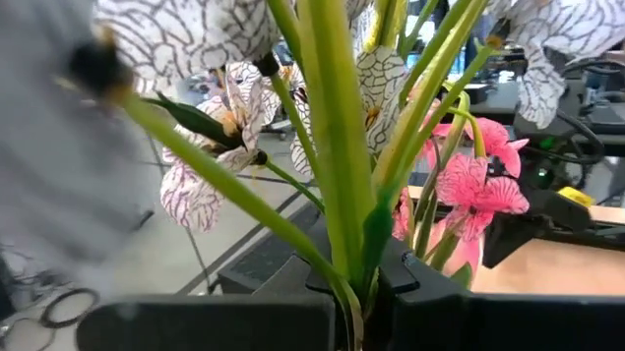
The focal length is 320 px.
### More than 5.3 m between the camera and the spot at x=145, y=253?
nope

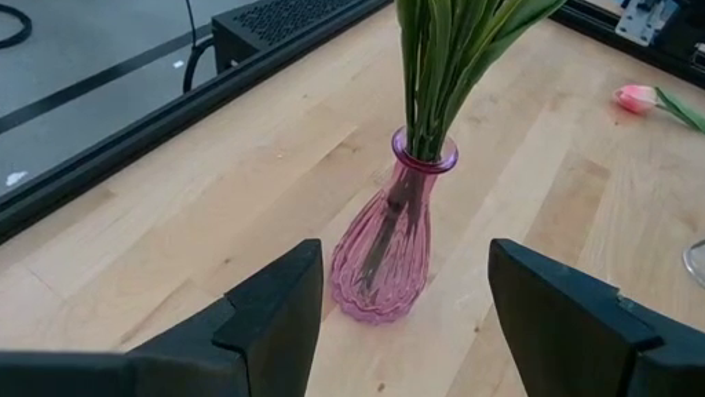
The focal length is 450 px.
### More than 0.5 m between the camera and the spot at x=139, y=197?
nope

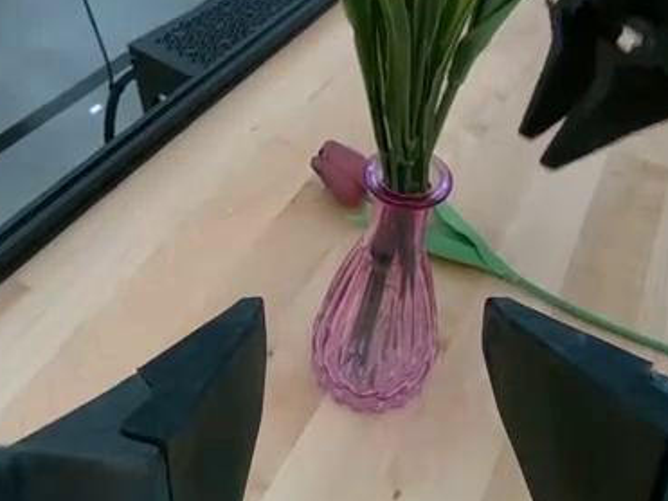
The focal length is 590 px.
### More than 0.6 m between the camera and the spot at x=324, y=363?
nope

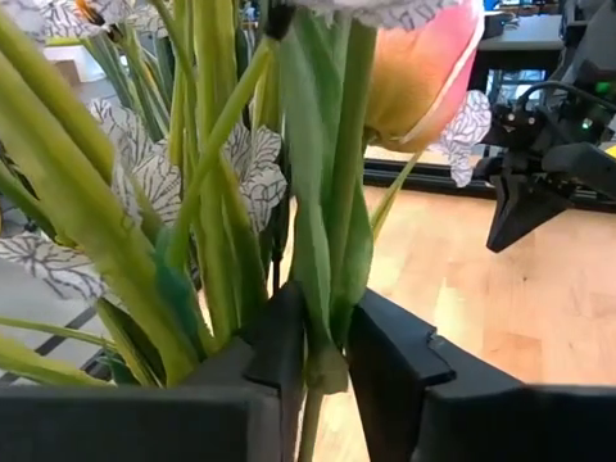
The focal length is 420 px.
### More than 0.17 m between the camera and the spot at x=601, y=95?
yep

